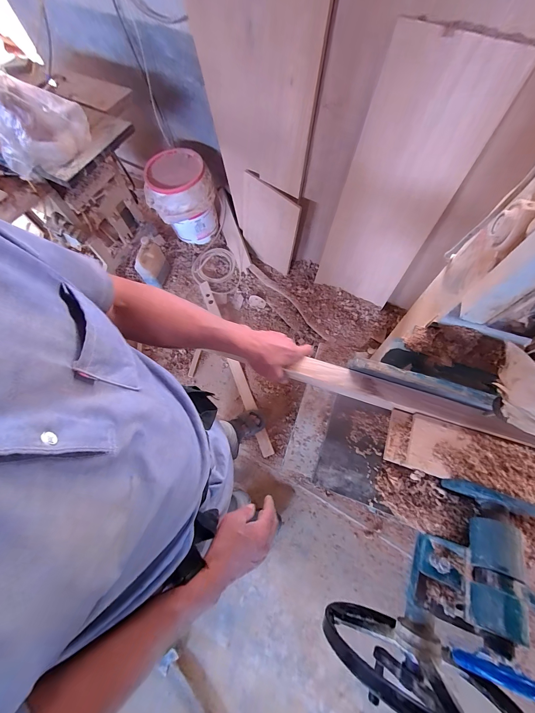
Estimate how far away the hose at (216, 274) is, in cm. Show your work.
Edges: (191, 272), (241, 272)
True size: about 28.3 cm
Apparent size = 241 - 191 = 50 px
Focal length: about 290 px
Distance from the camera = focal length * true size / apparent size = 290 * 28.3 / 50 = 164.1 cm
